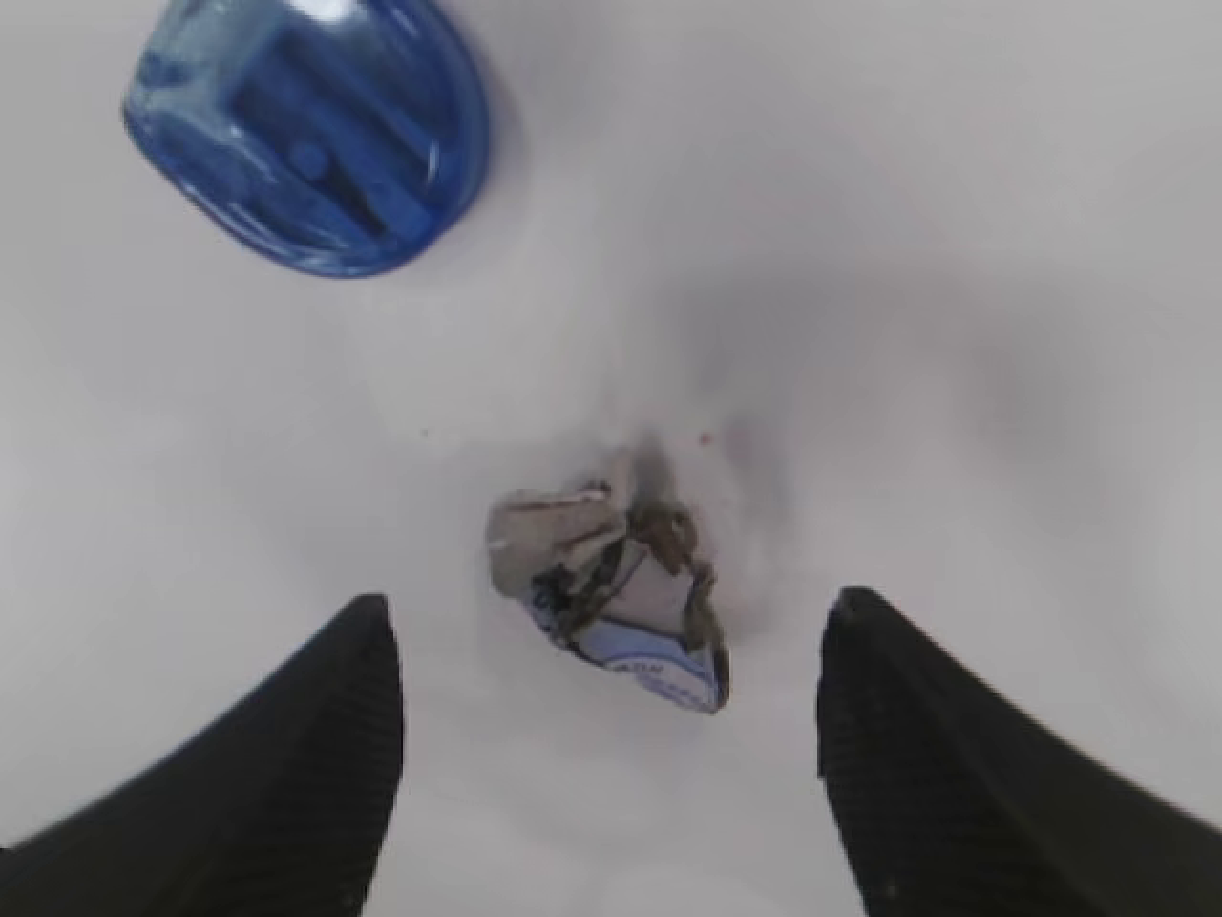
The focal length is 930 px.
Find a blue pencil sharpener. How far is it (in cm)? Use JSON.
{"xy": [319, 125], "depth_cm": 11.2}
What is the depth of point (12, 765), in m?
0.172
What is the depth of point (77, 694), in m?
0.165
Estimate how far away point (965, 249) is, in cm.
12.8
